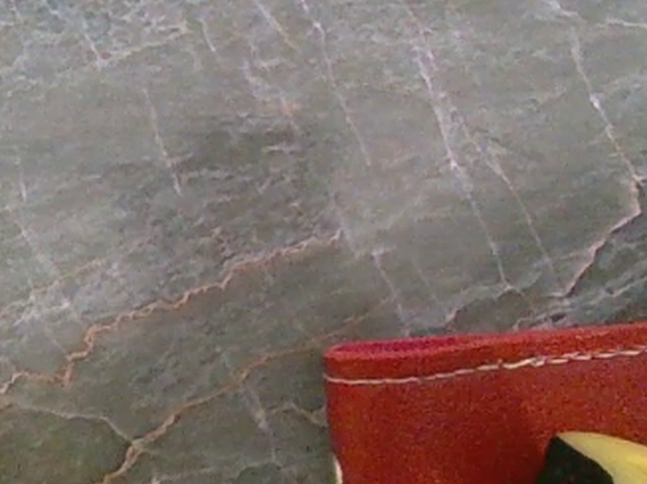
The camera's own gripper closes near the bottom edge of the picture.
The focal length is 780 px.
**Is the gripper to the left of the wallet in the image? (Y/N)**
Y

